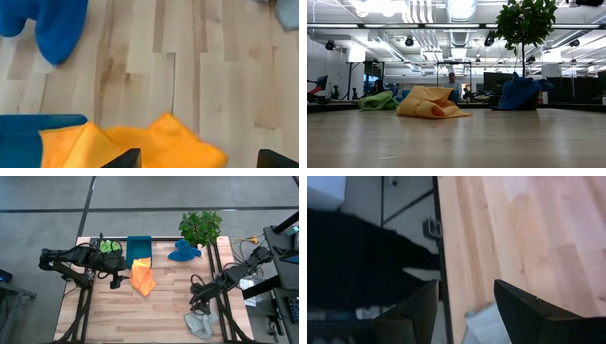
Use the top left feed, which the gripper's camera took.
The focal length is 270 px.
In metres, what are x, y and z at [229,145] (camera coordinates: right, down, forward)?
(0.125, 0.097, 0.409)

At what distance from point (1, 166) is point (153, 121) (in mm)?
253

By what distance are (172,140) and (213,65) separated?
0.160 meters

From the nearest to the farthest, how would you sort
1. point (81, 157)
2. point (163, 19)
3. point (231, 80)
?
point (81, 157) < point (231, 80) < point (163, 19)

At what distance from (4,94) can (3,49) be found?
0.099 m

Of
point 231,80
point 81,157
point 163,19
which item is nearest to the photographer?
point 81,157

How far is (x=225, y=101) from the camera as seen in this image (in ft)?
1.457

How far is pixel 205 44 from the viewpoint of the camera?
0.503 metres

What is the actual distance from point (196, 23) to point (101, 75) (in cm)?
20.5

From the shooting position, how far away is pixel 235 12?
20.74 inches

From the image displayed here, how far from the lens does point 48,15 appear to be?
504mm

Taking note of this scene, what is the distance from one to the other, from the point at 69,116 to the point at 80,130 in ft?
0.081

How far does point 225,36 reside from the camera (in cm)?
50.5

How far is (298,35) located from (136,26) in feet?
0.994

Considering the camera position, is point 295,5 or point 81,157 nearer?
point 81,157

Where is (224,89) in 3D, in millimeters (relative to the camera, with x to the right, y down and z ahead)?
(127, 9, 455)

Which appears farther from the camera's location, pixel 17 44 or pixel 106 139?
pixel 17 44

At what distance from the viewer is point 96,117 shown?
0.462 m

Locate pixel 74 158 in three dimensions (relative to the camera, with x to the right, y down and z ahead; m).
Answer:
(-0.098, 0.098, 0.359)

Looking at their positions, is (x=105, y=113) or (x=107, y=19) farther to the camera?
(x=107, y=19)

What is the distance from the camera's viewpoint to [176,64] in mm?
490

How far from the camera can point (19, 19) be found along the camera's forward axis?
20.80 inches

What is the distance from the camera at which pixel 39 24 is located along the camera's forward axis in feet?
1.688
